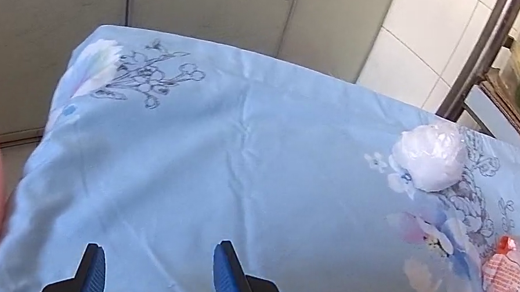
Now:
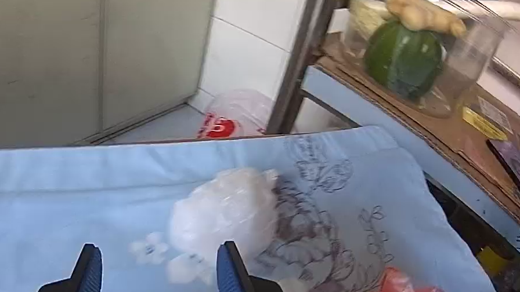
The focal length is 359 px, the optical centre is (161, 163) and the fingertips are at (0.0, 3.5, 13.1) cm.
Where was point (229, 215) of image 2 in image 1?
[443, 145]
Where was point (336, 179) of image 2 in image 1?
[489, 168]
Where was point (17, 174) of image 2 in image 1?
[282, 77]
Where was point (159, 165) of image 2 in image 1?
[380, 110]
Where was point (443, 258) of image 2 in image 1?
out of view
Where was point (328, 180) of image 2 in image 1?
[484, 166]
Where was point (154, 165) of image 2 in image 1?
[377, 108]
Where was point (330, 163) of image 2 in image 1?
[486, 155]
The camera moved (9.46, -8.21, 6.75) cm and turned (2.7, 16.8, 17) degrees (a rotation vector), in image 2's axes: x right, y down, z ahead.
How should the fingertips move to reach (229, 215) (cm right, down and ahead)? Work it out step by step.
Match in image 1: (443, 145)
Lens distortion: too large to triangulate
Depth by eye ≈ 19.2 cm
Right of the camera = (x − centre x) × depth / focal length = (229 − 161) × 19.2 / 359 = 3.6 cm
Down from the camera = (y − centre y) × depth / focal length = (215 − 163) × 19.2 / 359 = 2.8 cm
From the fingertips = (right, down, depth) − fingertips = (3.6, 2.8, 19.2) − (0.0, 3.5, 13.1) = (3.6, -0.7, 6.1) cm
Between the fingers? no
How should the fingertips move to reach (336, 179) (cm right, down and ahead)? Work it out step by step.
Match in image 1: (489, 168)
Lens distortion: too large to triangulate
Depth by eye ≈ 27.7 cm
Right of the camera ≈ 14.7 cm
Down from the camera ≈ 1.4 cm
From the fingertips = (right, down, depth) − fingertips = (14.7, 1.4, 27.7) − (0.0, 3.5, 13.1) = (14.7, -2.1, 14.6) cm
Between the fingers? no
